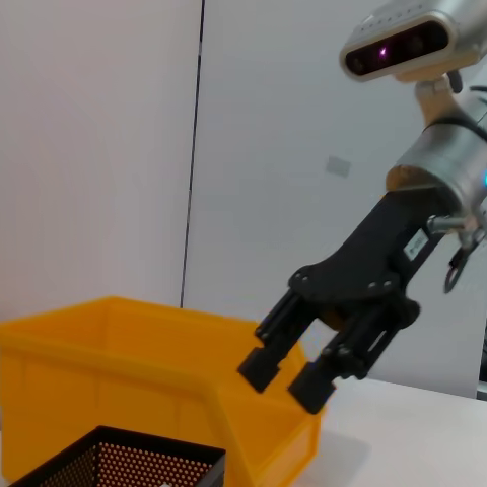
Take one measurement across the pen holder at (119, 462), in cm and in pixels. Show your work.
Actual size: about 7.9 cm
Edges: (53, 456), (224, 456)
Size in pixels = 224 - 53 = 171 px
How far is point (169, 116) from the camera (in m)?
0.766
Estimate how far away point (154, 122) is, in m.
0.736
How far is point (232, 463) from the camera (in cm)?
38.1
